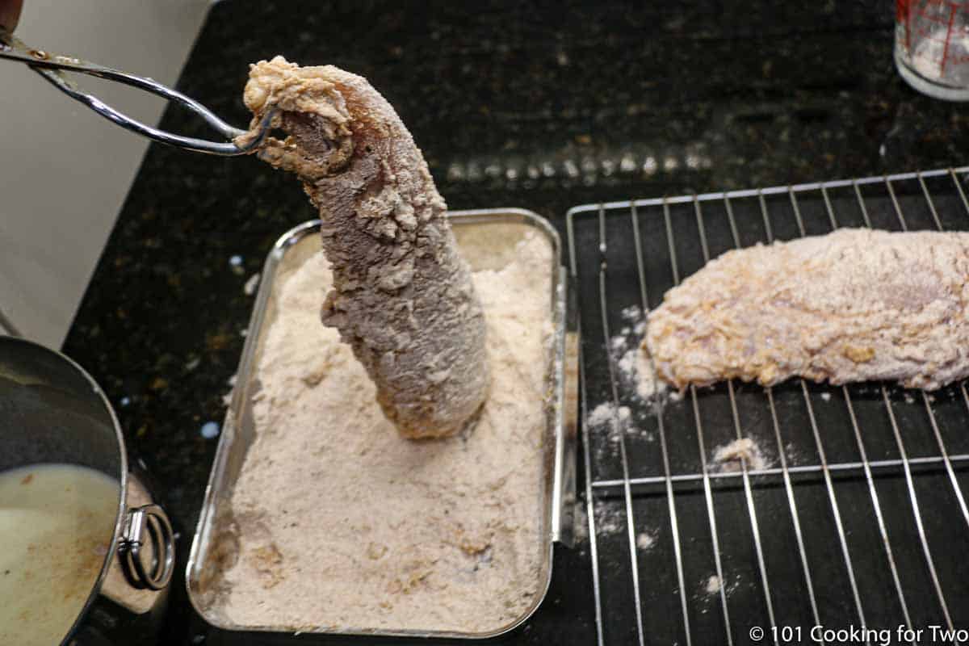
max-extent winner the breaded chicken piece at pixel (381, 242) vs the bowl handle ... the breaded chicken piece
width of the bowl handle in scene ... 3.0 centimetres
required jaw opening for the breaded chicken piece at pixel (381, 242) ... 6.5 centimetres
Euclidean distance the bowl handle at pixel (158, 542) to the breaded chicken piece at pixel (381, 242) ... 20.1 centimetres
